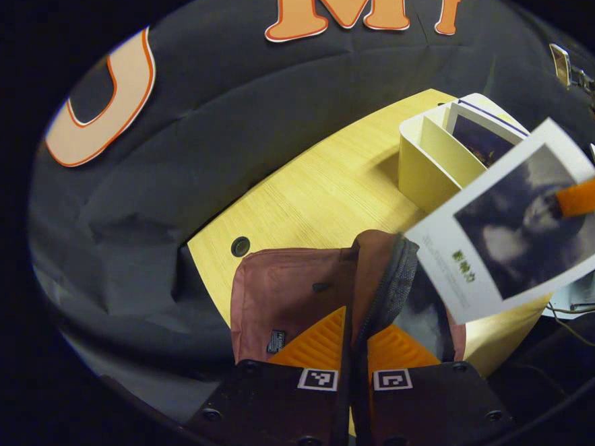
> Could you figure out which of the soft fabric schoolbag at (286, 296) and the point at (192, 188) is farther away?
The point at (192, 188).
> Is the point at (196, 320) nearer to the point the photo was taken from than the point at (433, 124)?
Nope.
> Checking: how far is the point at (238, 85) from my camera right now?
0.294 meters.
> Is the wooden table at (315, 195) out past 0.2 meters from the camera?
Yep.
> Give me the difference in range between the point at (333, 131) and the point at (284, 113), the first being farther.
0.175 meters.
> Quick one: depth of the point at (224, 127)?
0.361 meters.
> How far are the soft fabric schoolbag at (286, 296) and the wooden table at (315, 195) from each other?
0.285 meters.
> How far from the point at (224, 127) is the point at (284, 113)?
0.135 meters.
